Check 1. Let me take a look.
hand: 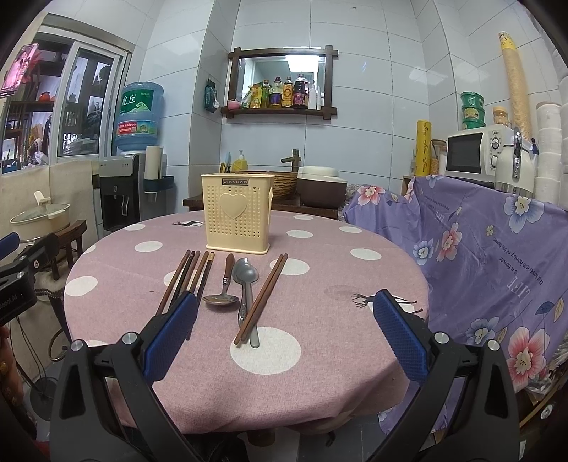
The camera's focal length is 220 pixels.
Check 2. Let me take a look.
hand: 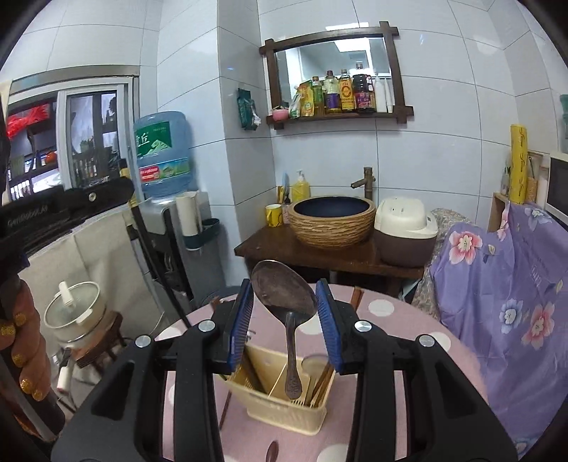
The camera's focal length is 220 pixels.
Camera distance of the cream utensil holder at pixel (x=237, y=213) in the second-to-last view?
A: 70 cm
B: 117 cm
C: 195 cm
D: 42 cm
D
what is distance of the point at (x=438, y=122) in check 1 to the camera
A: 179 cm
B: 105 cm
B
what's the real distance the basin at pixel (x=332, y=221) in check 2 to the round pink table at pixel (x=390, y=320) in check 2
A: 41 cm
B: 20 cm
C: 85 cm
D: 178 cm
A
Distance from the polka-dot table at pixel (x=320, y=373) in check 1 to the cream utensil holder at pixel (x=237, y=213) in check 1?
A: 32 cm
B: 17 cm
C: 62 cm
A
